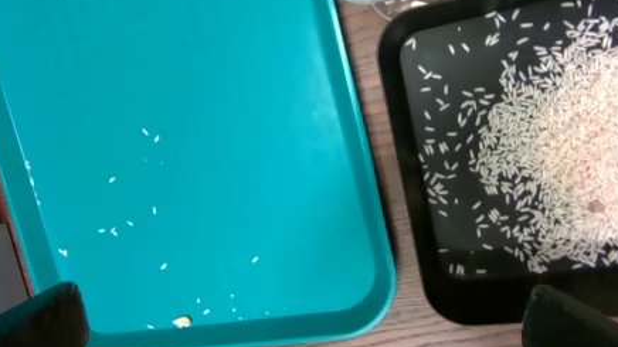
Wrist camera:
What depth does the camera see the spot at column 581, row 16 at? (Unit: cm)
The spot at column 581, row 16 lies at roughly 25 cm from the camera.
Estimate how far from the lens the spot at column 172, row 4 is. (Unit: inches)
The spot at column 172, row 4 has a depth from the camera of 12 in.
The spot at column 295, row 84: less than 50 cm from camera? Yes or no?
yes
